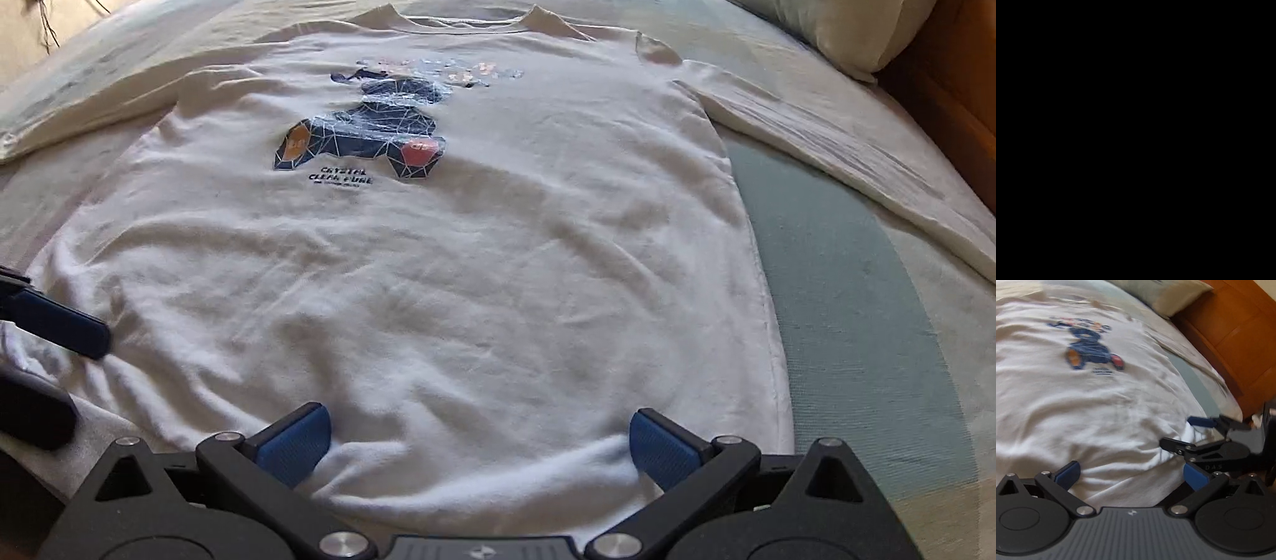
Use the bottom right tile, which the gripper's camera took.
need distance the orange wooden headboard located at (1241, 333) to the spot at (1107, 470)
Use cm. Leave out the unit.
=> 85.8
Camera-to-spot at (1107, 470) range in cm? Leave out the unit.
=> 15.8
How far off is the spot at (1246, 421) from the spot at (1212, 422) in cm? Leave out the unit.
=> 53.7
Range to the orange wooden headboard located at (1241, 333) in cm? Leave out the unit.
=> 58.9
